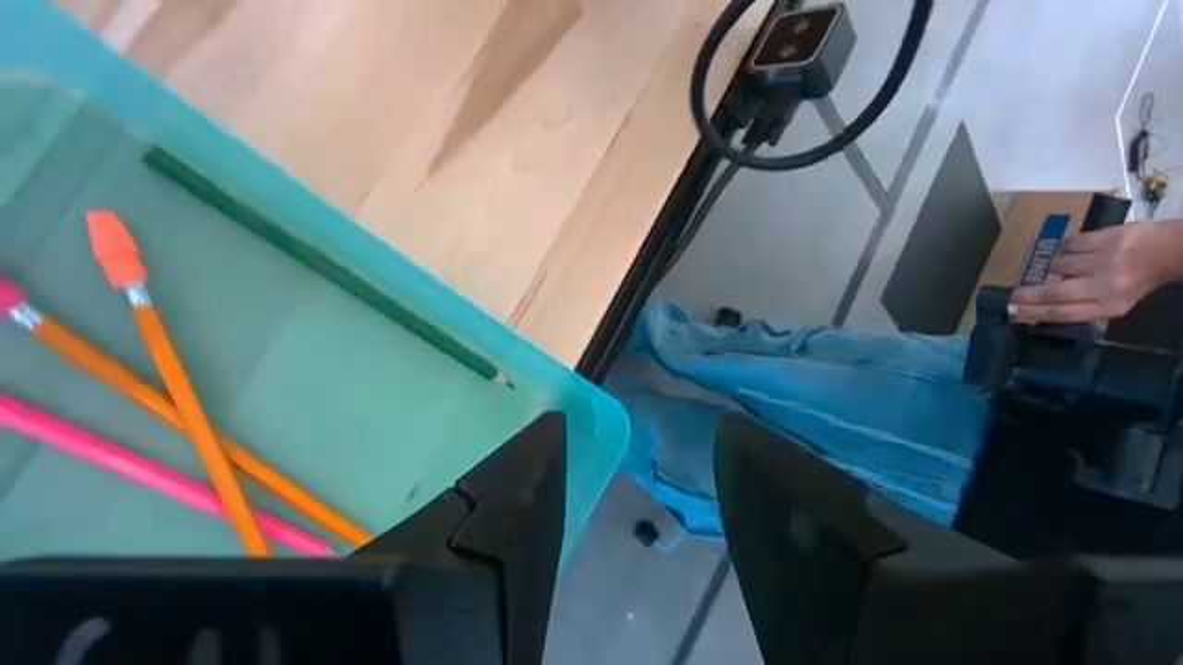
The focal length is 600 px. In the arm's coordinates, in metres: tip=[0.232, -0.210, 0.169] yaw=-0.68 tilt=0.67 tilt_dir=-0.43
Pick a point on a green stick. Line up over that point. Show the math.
Green stick: pixel (317, 261)
Where the gripper would land: (352, 316)
Offset right in the picture ~ -0.012 m
Offset up in the picture ~ 0.023 m
Picture right, in the arm's axes = (cos(yaw), sin(yaw)) = (cos(-0.68), sin(-0.68)) = (0.778, -0.629)
Picture up, in the arm's axes = (-sin(yaw), cos(yaw)) = (0.629, 0.778)
Move = offset right * picture right + offset up * picture up = -0.012 * (0.778, -0.629) + 0.023 * (0.629, 0.778) = (0.005, 0.025) m
Target = tip + move = (0.232, -0.210) + (0.005, 0.025) = (0.237, -0.185) m
Distance to move = sqrt(0.005**2 + 0.025**2) = 0.025 m
Lined up before the move (within 0.02 m)? 0.025 >= 0.02, so no
